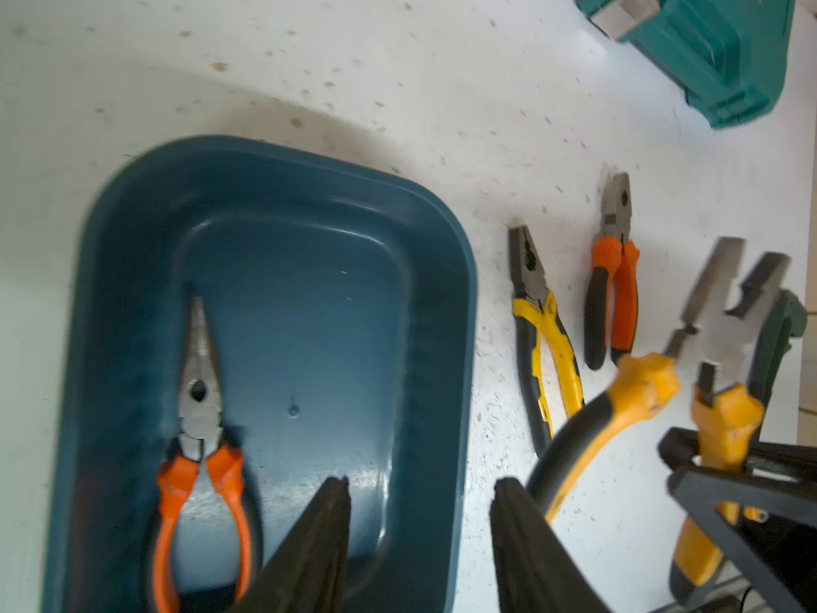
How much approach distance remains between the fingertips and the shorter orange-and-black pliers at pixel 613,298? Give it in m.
0.217 meters
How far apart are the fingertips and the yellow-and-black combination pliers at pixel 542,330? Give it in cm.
21.0 centimeters
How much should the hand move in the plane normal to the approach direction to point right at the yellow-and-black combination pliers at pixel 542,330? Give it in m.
0.095 meters right; 0.062 meters down
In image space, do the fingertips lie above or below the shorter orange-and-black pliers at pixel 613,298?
below
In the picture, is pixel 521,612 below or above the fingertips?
below
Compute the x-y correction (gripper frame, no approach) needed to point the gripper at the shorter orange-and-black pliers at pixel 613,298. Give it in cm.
17.0 centimeters right; 5.6 centimeters down
